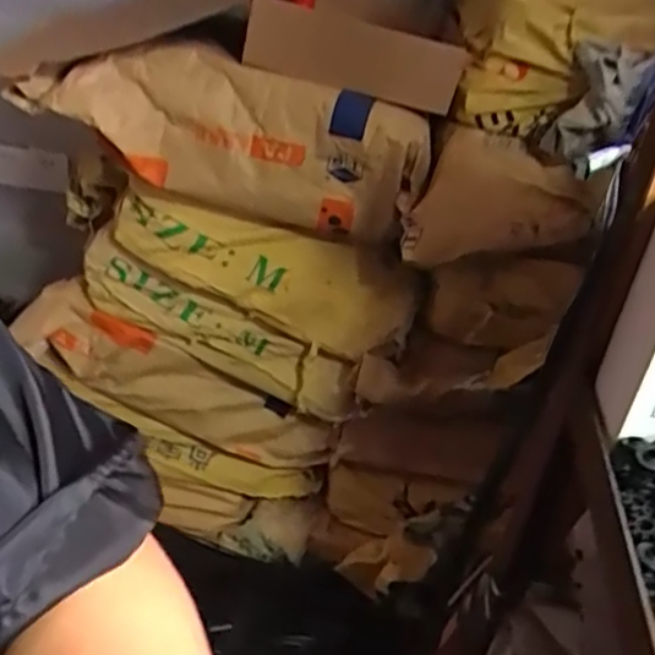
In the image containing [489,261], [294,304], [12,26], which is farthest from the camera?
[12,26]

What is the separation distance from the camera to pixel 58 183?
5.414ft

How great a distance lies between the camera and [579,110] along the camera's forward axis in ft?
2.911

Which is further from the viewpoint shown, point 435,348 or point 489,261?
point 435,348

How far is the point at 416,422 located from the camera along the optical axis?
119.0 centimetres

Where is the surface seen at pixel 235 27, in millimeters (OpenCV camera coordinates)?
(-123, -401, 1003)

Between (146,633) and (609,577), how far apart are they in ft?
2.286

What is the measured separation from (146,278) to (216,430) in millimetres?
310

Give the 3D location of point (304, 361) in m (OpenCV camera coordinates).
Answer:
(-0.035, 0.052, 1.134)

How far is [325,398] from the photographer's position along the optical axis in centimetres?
116.2

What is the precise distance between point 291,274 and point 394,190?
8.28 inches

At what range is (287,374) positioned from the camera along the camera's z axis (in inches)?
45.59

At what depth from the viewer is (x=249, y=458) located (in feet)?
4.307

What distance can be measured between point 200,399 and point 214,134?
0.505 meters

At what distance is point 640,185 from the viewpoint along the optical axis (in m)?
0.513

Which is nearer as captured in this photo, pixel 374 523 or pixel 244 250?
pixel 244 250

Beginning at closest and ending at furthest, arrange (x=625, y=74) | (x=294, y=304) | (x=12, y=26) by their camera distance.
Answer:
1. (x=625, y=74)
2. (x=294, y=304)
3. (x=12, y=26)

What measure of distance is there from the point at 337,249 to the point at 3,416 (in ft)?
2.637

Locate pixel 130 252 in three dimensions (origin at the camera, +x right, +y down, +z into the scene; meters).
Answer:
(-0.298, -0.113, 1.136)

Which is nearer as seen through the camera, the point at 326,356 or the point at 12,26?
the point at 326,356

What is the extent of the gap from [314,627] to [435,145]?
762 millimetres

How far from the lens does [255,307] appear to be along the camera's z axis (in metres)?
1.111

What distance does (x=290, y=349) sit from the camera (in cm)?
113.4
